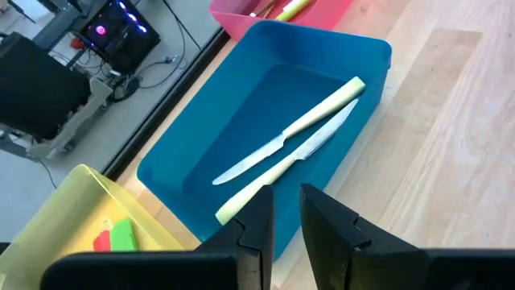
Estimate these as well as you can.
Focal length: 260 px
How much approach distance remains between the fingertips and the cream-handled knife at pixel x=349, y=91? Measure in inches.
About 8.1 inches along the axis.
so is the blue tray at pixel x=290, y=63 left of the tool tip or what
No.
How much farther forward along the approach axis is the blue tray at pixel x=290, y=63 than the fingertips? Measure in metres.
About 0.291 metres along the axis.
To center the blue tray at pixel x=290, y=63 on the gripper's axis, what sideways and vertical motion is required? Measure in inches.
Move the gripper 1.3 inches right and 1.7 inches up.
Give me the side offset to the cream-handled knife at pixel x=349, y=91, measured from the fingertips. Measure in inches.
My estimate is 3.6 inches right.
